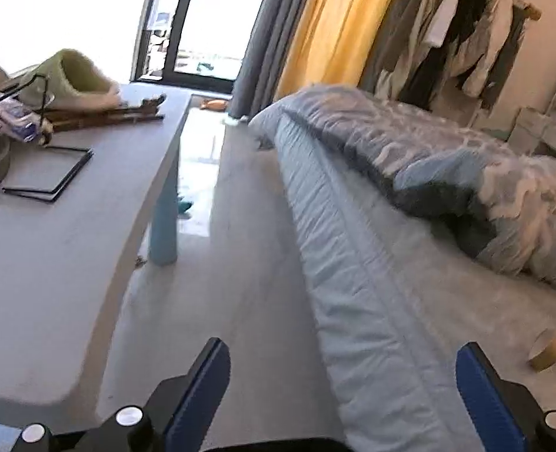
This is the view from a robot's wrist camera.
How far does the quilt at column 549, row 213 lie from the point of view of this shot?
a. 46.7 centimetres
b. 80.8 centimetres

a

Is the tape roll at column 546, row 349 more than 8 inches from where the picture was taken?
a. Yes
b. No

a

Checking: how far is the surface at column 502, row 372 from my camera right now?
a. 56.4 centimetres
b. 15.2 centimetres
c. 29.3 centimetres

c

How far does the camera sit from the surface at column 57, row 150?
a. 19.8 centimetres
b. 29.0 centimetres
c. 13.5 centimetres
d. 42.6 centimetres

d

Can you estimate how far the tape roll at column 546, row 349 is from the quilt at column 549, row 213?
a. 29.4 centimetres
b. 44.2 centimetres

a

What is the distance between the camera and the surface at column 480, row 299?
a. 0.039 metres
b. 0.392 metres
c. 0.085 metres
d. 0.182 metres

b

